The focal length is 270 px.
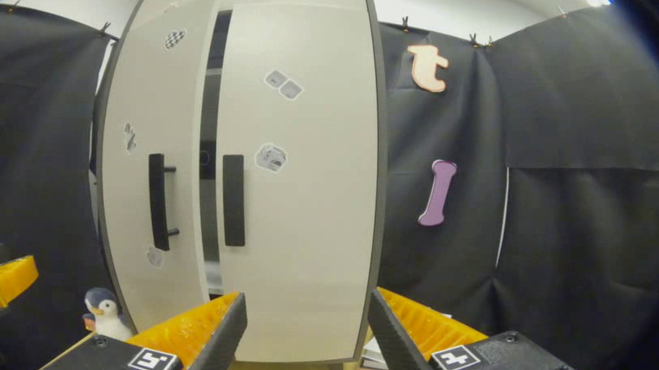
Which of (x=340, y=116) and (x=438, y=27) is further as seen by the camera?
(x=438, y=27)

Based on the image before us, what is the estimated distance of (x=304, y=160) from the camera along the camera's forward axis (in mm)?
369

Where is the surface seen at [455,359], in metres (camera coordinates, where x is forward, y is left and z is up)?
(0.063, -0.048, -0.068)

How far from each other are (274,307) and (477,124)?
1120 millimetres

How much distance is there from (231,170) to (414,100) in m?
0.895

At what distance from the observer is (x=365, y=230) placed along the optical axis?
1.287 ft

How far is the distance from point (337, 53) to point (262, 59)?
0.390ft

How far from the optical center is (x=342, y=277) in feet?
1.286

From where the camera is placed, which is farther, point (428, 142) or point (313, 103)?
point (428, 142)

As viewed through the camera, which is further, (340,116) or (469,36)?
(469,36)

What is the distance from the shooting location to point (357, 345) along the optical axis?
41.2 cm

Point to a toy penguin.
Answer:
[106, 310]

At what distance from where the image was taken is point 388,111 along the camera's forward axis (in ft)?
3.239

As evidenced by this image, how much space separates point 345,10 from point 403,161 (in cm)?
72.1

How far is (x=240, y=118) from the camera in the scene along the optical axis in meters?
0.347

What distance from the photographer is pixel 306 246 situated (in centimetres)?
37.8

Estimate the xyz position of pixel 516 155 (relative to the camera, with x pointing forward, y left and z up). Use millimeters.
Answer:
(931, -847, 160)

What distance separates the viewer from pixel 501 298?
36.34 inches
